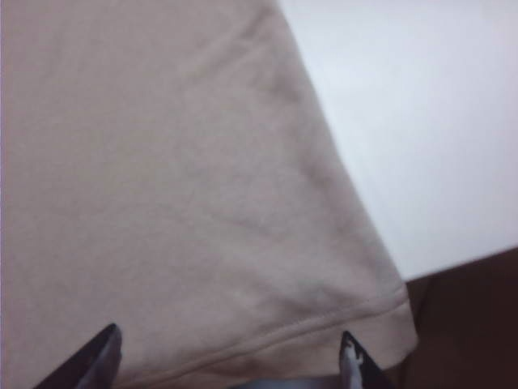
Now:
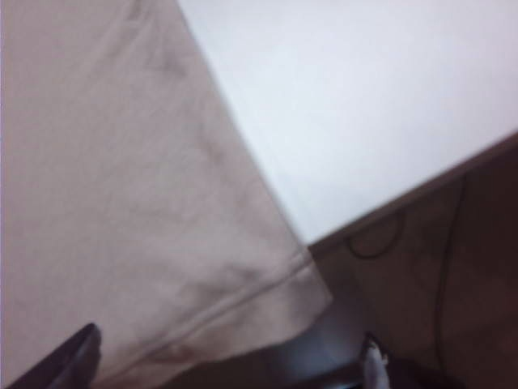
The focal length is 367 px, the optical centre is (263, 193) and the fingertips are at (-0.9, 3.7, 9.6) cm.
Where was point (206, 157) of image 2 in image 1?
[306, 180]
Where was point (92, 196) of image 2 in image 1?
[169, 194]
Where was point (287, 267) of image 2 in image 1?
[390, 299]
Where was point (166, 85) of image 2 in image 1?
[271, 105]
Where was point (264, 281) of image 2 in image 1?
[361, 309]
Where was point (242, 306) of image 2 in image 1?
[328, 330]
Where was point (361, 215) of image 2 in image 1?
[460, 263]
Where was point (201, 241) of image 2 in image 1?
[292, 258]
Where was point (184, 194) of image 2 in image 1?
[276, 209]
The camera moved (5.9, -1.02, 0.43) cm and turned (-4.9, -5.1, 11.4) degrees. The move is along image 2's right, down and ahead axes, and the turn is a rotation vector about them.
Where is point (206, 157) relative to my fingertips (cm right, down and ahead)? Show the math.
In image 1: (306, 180)
Lens distortion: small
Without the rotation = (306, 180) rotated by (4.9, 5.1, -11.4) degrees = (333, 136)
Disparity in x = 333 − 206 = 127 px
Pixels from centre = 333 − 263 = 70 px
Depth = (focal length × move right − pixels from centre × move ahead) ÷ disparity = (367 × 5.9 − 70 × 0.43) ÷ 127 = (2165.3 − 30.1) ÷ 127 = 2135.2 ÷ 127 = 16.8 cm
Right of the camera = (x − centre x) × depth ÷ focal length = (206 − 263) × 16.8 ÷ 367 = -2.6 cm
Down from the camera = (y − centre y) × depth ÷ focal length = (157 − 193) × 16.8 ÷ 367 = -1.6 cm
Offset = (right, down, depth) − fingertips = (-2.6, -1.6, 16.8) − (-0.9, 3.7, 9.6) = (-1.7, -5.3, 7.2) cm
Between the fingers? no
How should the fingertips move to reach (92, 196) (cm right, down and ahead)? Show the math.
In image 1: (169, 194)
Lens distortion: small
Without the rotation = (169, 194) rotated by (4.9, 5.1, -11.4) degrees = (202, 178)
Disparity in x = 202 − 92 = 110 px
Pixels from centre = 202 − 263 = -61 px
Depth = (focal length × move right − pixels from centre × move ahead) ÷ disparity = (367 × 5.9 − (-61) × 0.43) ÷ 110 = (2165.3 − (-26.23)) ÷ 110 = 2191.53 ÷ 110 = 19.9 cm
Right of the camera = (x − centre x) × depth ÷ focal length = (92 − 263) × 19.9 ÷ 367 = -9.3 cm
Down from the camera = (y − centre y) × depth ÷ focal length = (196 − 193) × 19.9 ÷ 367 = 0.2 cm
Offset = (right, down, depth) − fingertips = (-9.3, 0.2, 19.9) − (-0.9, 3.7, 9.6) = (-8.4, -3.5, 10.3) cm
Between the fingers? no
